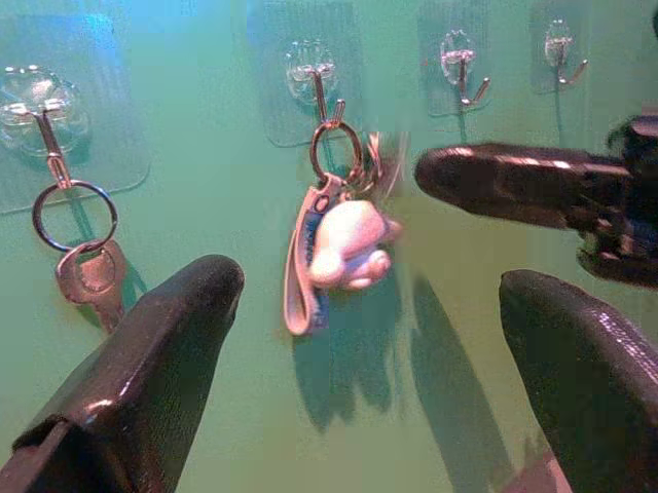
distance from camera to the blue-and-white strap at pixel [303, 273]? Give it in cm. Around 17.3 cm
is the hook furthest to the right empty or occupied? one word Empty
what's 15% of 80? 15% of 80 is 12.
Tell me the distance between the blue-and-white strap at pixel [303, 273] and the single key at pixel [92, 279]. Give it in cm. Around 7.6 cm
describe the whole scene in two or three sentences Clear adhesive hooks are lined up on a green surface, with a key on a ring at the left and a keychain with a strap and a whitish-pink charm near the middle. The two hooks to the right have nothing on them. Dark gripper fingers come in from both sides and cast shadows on the surface.
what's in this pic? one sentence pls A robot gripper's dark fingers are reaching toward a keychain with a pale plush-like charm, hanging from a hook on a green surface.
